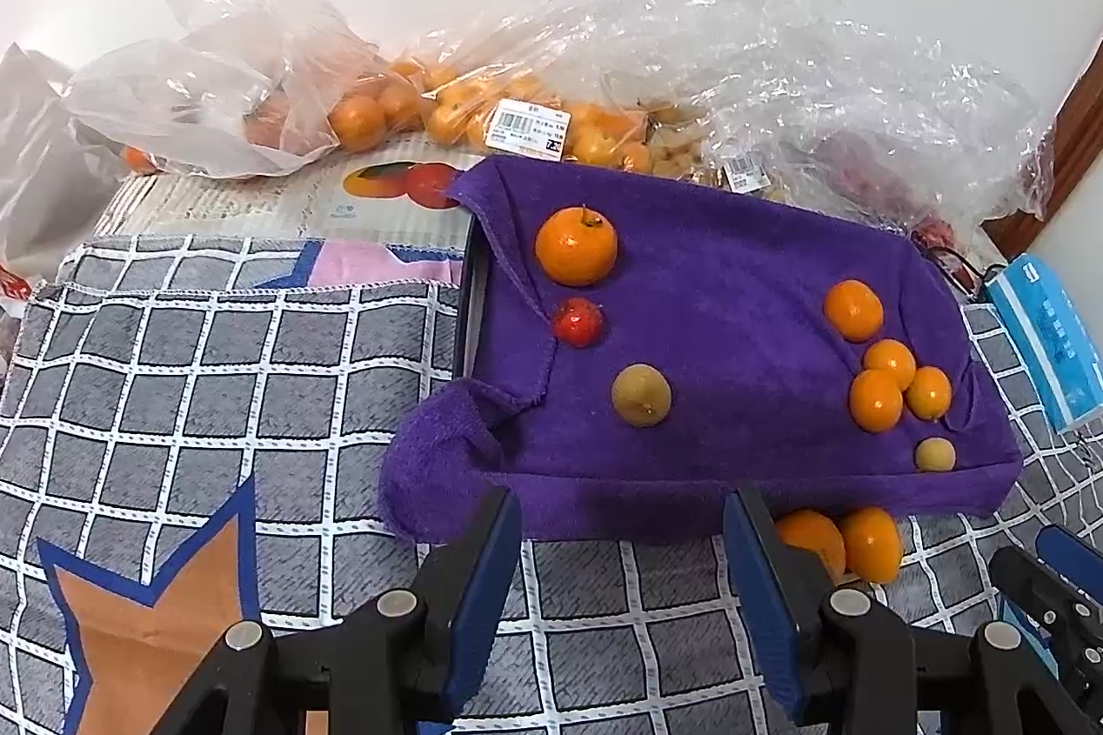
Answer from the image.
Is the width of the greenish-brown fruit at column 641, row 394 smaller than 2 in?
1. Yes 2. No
1
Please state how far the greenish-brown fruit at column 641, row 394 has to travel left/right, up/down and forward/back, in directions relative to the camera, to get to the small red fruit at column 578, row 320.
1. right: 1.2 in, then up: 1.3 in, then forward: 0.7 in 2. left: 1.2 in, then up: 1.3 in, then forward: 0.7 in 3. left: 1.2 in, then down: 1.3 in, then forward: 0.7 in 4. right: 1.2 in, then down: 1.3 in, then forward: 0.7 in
2
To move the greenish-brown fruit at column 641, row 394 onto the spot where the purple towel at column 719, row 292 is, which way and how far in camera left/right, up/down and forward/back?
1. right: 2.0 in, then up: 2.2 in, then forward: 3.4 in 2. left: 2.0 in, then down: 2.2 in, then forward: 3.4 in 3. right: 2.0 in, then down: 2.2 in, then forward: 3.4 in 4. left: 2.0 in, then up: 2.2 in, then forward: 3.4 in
1
